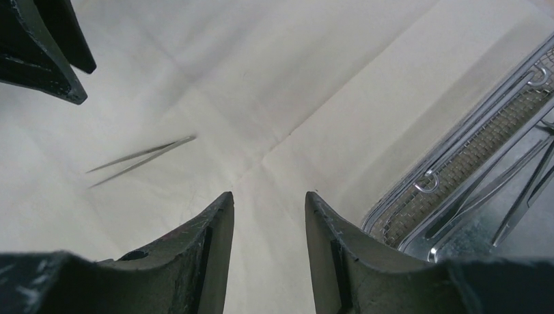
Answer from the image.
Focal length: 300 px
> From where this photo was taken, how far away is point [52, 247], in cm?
31.9 cm
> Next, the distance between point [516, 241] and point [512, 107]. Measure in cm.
11.7 cm
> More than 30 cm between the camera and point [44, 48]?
Nope
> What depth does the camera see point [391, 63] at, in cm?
29.3 cm
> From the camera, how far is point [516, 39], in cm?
27.9 cm
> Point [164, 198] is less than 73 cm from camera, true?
Yep
